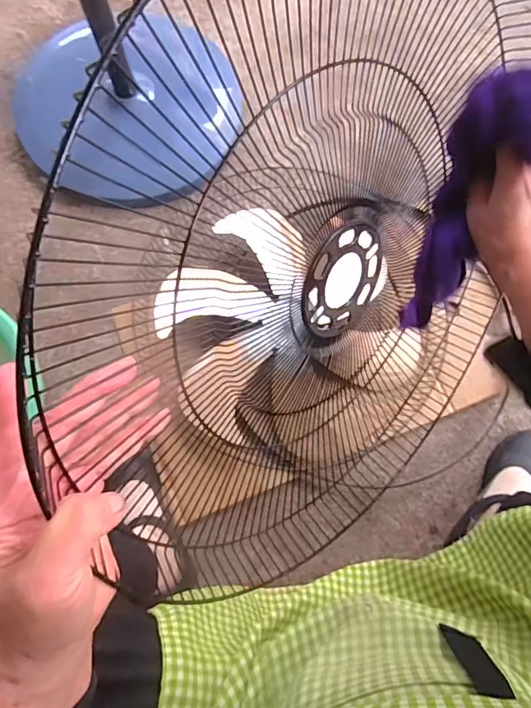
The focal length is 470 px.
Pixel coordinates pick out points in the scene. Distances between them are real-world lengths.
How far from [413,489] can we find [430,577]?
0.873 feet

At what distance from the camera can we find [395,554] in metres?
0.73

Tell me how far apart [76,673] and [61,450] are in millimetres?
117

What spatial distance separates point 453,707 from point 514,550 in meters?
0.30

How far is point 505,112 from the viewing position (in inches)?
13.54

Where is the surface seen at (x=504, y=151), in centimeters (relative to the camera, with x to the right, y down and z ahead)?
(19.4, -16.6, 35.9)

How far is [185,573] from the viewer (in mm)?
674

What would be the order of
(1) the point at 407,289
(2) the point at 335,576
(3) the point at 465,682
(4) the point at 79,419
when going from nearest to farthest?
(4) the point at 79,419 → (3) the point at 465,682 → (1) the point at 407,289 → (2) the point at 335,576

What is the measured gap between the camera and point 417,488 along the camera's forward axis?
0.75 m

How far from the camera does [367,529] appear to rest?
73.3cm

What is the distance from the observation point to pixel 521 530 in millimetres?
500

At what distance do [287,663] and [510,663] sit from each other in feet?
0.58

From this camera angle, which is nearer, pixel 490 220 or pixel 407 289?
pixel 490 220

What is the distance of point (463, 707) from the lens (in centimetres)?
25.2

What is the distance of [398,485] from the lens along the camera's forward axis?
75.2cm

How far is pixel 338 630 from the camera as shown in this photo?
403mm

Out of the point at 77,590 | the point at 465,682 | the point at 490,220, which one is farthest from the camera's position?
the point at 490,220

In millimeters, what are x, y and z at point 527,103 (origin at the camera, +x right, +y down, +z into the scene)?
(197, -190, 330)

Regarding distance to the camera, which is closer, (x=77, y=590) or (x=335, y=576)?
(x=77, y=590)

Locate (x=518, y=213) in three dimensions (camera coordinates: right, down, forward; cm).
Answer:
(20.6, -11.6, 36.4)

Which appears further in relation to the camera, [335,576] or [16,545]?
[335,576]

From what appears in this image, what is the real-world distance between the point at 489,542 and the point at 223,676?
1.057 ft

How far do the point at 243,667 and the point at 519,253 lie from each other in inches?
15.85
